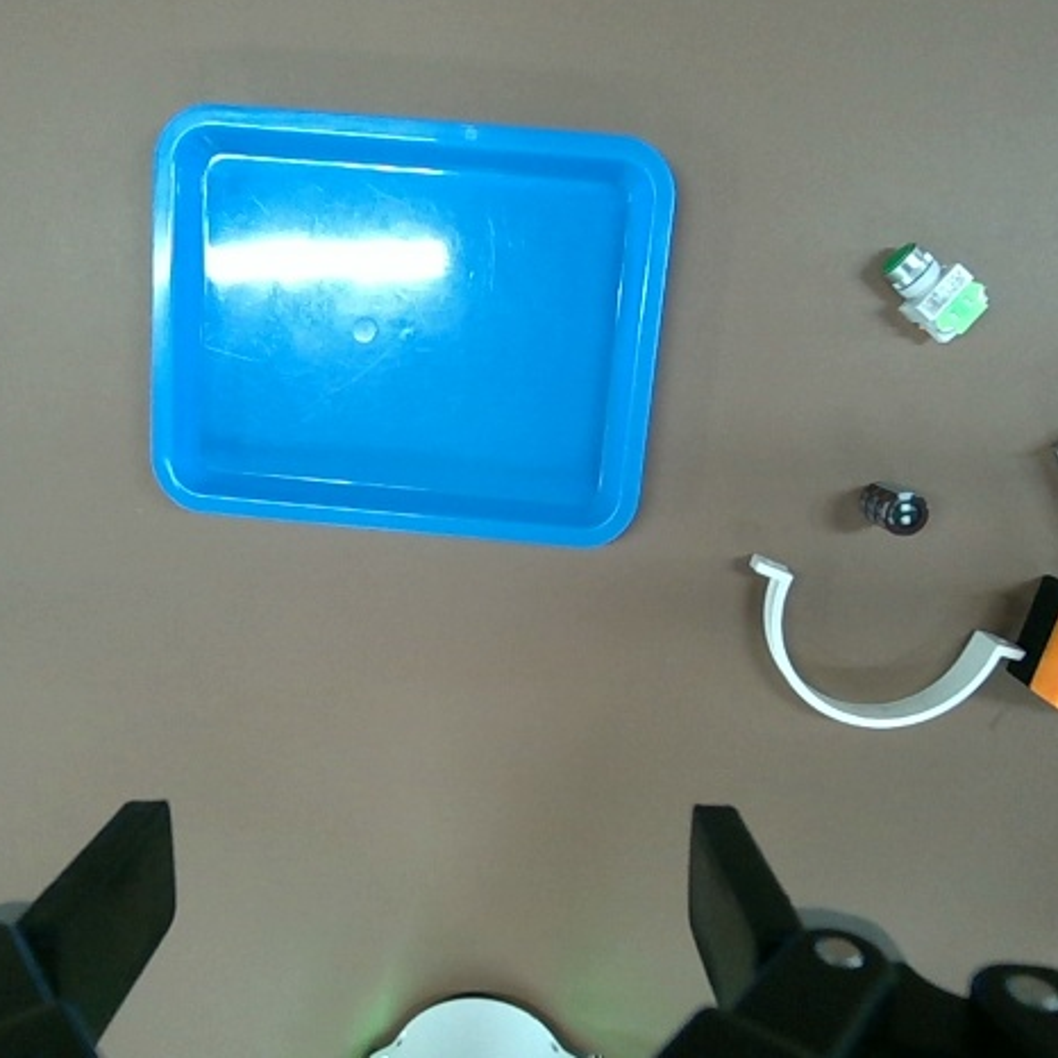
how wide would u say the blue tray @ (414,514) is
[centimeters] around 33.2 cm
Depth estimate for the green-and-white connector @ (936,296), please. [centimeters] around 55.3 cm
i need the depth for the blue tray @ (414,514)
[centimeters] around 60.0 cm
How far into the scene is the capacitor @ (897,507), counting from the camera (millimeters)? around 566 mm
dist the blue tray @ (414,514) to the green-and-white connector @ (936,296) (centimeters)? around 36.4 cm
